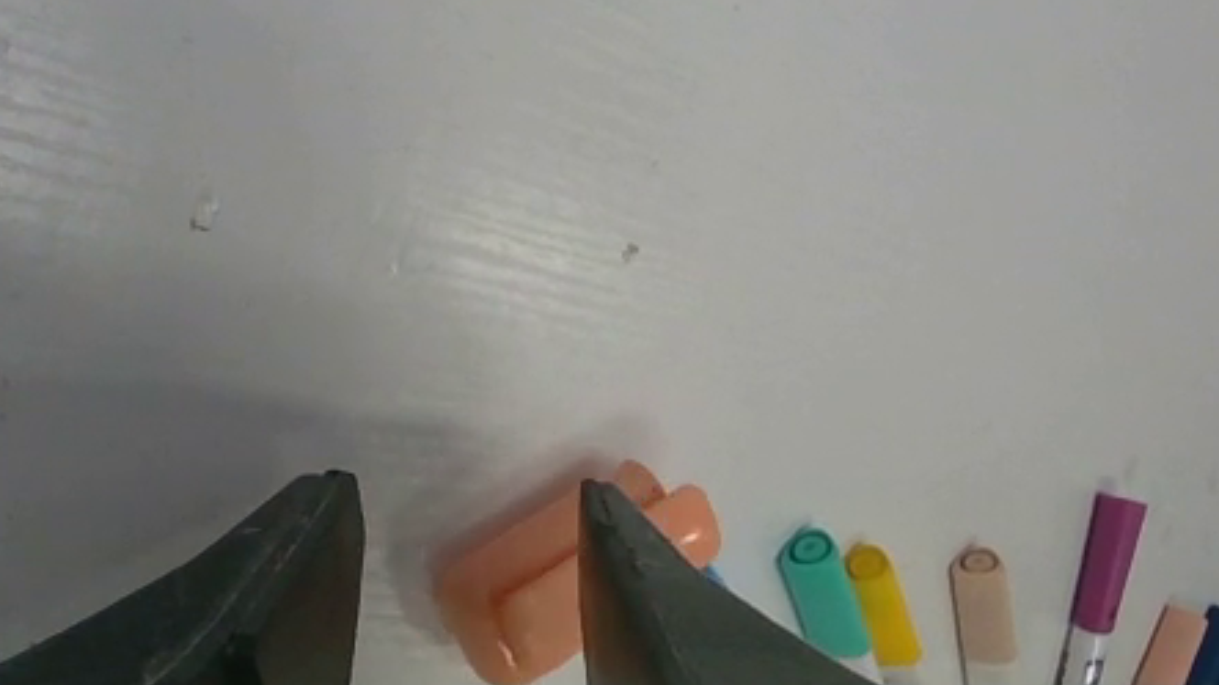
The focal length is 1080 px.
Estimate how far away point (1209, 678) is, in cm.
38.5
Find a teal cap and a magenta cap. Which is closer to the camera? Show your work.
Teal cap: pixel (813, 573), depth ≈ 22.3 cm
Magenta cap: pixel (1113, 532), depth ≈ 30.6 cm
Comparison: 22.3 < 30.6
Closer to the camera: teal cap
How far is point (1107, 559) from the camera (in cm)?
30.8
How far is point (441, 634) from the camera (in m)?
0.178
